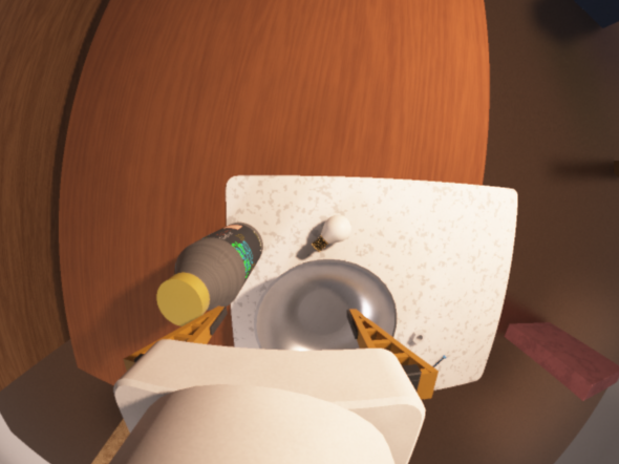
[request] Would you say the bowl seen at (321, 307) or the bottle seen at (210, 273) is farther from the camera?
[reply] The bowl
[request] Calculate the distance from the nut seen at (417, 334) to the bulb seen at (333, 232). Roughly is fine. Spell it out.
[reply] Eighteen centimetres
[request] From where this photo was taken, how far away is the nut seen at (417, 334)? Roughly is fine. Spell it out.
[reply] Thirty-two centimetres
[request] Say how far the bowl seen at (321, 307) is from the bottle seen at (210, 273). Roughly is fine. Spell it out.
[reply] Eighteen centimetres
